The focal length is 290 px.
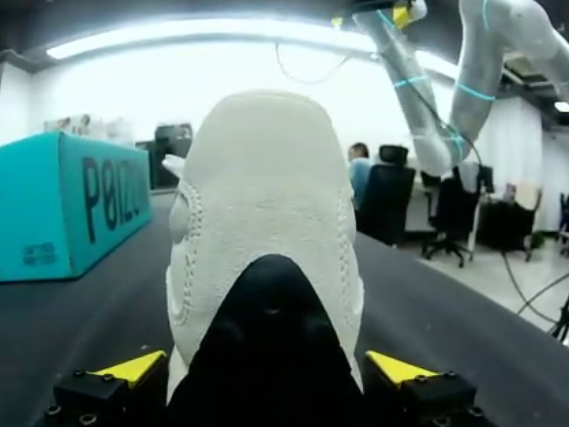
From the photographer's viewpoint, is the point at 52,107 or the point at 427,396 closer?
the point at 427,396

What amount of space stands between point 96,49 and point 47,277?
3731mm

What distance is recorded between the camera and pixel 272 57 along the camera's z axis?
302.7 centimetres

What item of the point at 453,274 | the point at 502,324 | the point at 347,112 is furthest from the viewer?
the point at 347,112

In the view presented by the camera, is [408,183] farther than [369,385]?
Yes

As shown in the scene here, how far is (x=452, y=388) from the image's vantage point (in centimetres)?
6.0

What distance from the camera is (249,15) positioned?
246.1 cm

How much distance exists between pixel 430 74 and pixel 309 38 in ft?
6.049

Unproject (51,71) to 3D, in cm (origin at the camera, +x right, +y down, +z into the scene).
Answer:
(-288.2, -198.9, 244.9)

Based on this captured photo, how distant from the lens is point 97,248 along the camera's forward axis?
30.1 centimetres

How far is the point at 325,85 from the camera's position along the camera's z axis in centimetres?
321.2

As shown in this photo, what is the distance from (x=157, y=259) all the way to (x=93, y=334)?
173 millimetres

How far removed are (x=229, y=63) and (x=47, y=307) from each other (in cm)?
331.9

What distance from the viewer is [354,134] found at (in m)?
3.376

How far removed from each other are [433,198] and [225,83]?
8.831ft

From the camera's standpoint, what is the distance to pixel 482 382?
0.106 m

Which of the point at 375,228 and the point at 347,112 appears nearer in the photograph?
the point at 375,228

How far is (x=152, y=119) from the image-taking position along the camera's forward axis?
284.0 centimetres

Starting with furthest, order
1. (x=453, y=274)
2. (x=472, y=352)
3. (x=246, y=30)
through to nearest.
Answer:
(x=246, y=30), (x=453, y=274), (x=472, y=352)

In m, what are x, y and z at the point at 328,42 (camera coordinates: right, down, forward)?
(0.565, -2.155, 3.137)

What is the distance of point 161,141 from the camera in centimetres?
253.9

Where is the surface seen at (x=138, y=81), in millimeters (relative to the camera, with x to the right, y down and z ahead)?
(-1604, -1573, 2740)

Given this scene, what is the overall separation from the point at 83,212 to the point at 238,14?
300.3cm
